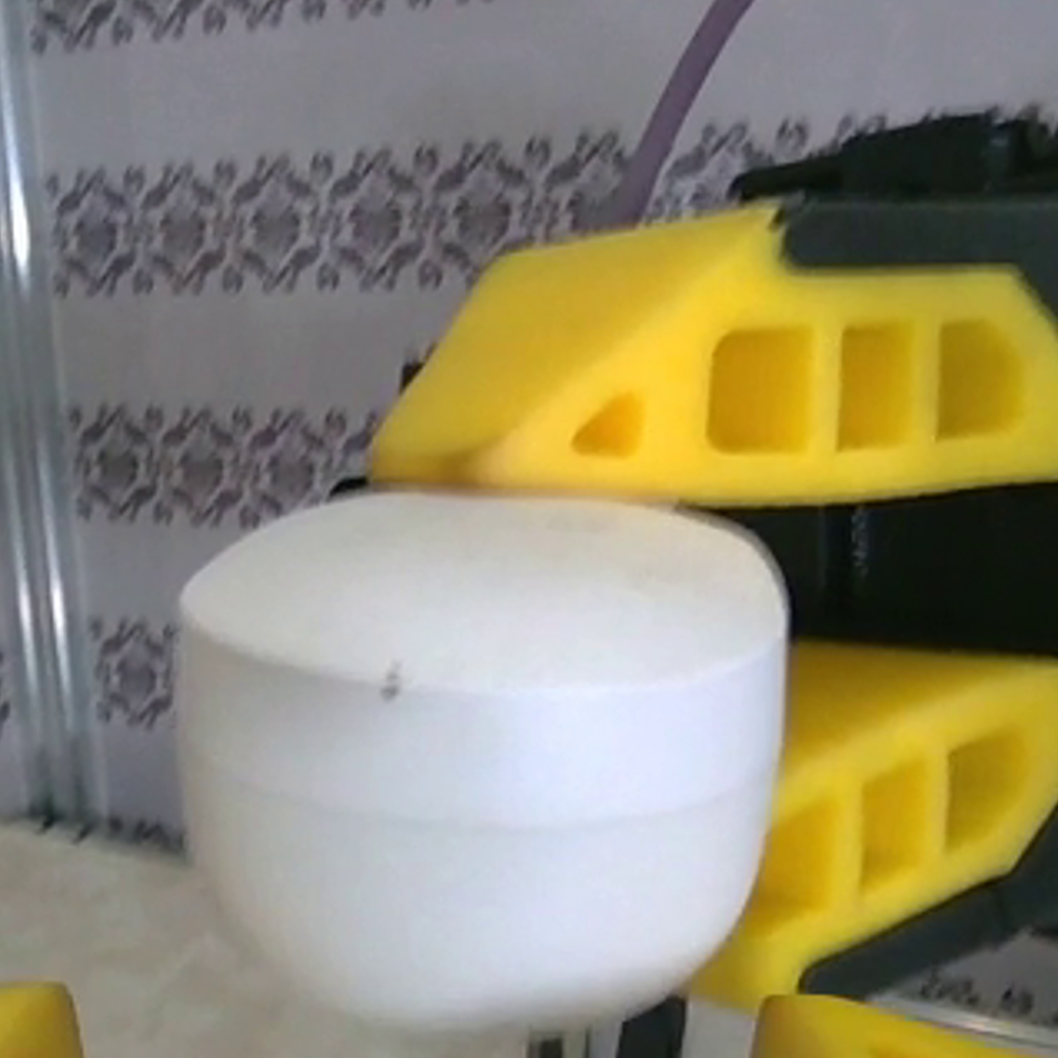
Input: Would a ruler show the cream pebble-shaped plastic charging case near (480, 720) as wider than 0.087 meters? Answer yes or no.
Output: no
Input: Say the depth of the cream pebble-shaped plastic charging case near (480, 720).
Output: 0.074 meters
